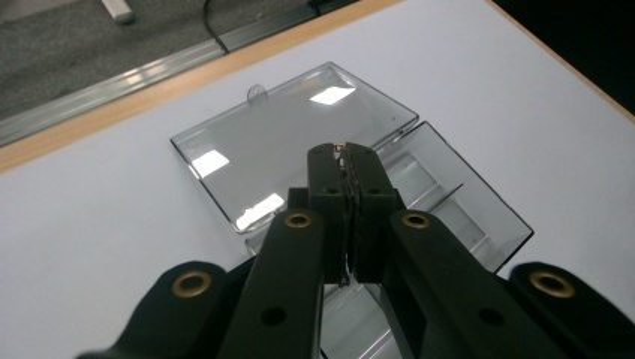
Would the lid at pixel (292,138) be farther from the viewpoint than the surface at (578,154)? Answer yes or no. No
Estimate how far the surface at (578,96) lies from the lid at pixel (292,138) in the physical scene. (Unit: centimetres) Approx. 35.8 centimetres
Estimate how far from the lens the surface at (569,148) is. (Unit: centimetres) Approx. 35.2 centimetres
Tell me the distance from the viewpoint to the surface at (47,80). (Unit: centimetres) Approx. 103.1 centimetres
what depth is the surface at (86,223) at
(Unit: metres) Approx. 0.246 metres
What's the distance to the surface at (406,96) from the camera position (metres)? Approx. 0.352 metres
